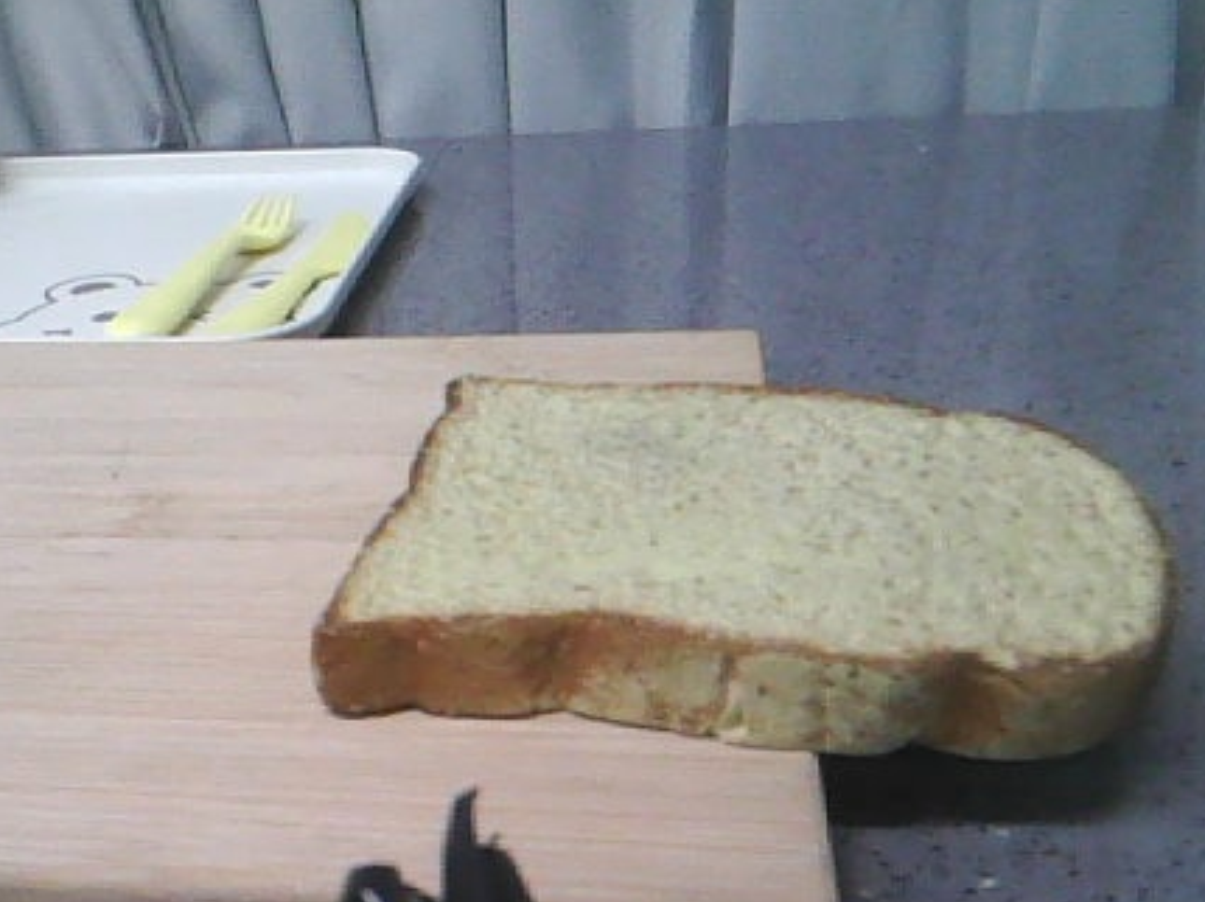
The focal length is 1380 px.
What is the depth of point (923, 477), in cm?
27.3
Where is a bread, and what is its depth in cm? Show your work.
Position in the image: (794, 570)
Edge pixels: (371, 535), (1170, 599)
Size in pixels = √((1170 - 371)² + (599 - 535)²) = 802 px
Physical size ≈ 13.9 cm
Depth = focal length · physical size / size in pixels = 1380 · 13.9 / 802 = 23.9 cm
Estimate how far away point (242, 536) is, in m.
0.31
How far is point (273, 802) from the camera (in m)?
0.22
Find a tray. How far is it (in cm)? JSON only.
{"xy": [40, 242], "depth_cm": 59.6}
